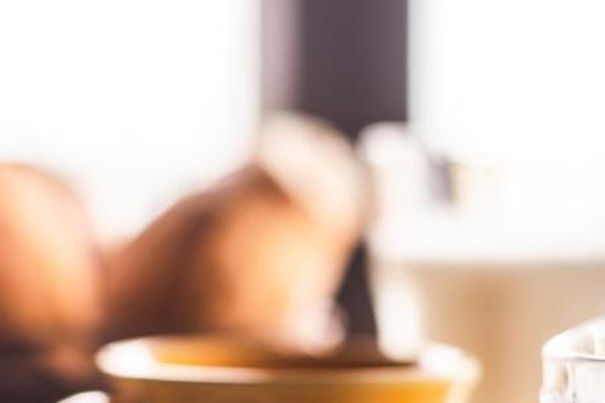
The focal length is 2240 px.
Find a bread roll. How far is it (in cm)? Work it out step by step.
Location: (248, 244)
Opposite edges: (113, 331), (358, 169)
Size in the image = √((358 - 113)² + (331 - 169)²) = 294 px
True size ≈ 10.5 cm
Distance = focal length × true size / size in the image = 2240 × 10.5 / 294 = 80.0 cm
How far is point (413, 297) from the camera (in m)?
0.746
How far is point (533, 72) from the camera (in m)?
1.014
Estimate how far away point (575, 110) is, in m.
0.994
